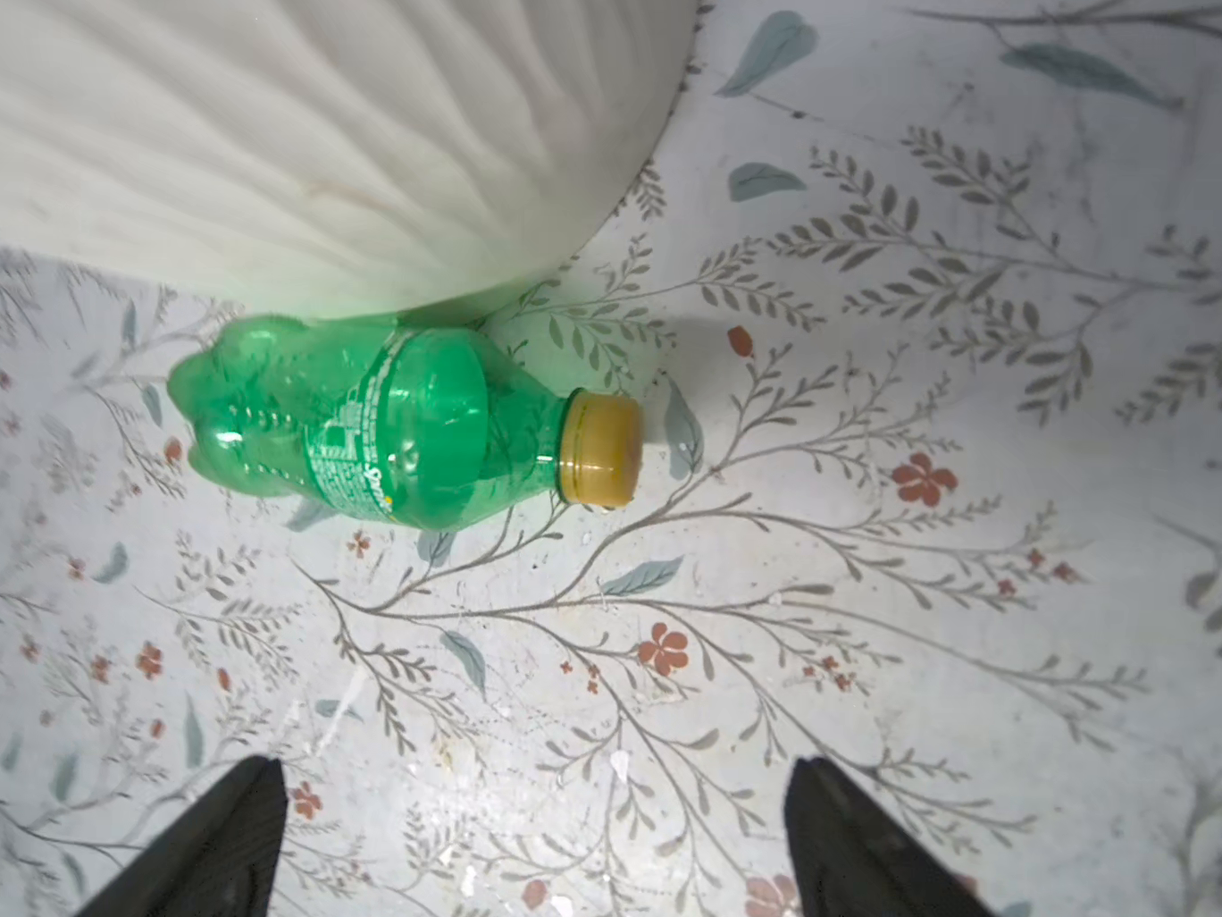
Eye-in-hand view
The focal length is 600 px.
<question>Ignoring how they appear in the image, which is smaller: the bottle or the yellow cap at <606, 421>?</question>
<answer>yellow cap</answer>
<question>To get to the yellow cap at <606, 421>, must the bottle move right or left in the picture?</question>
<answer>right</answer>
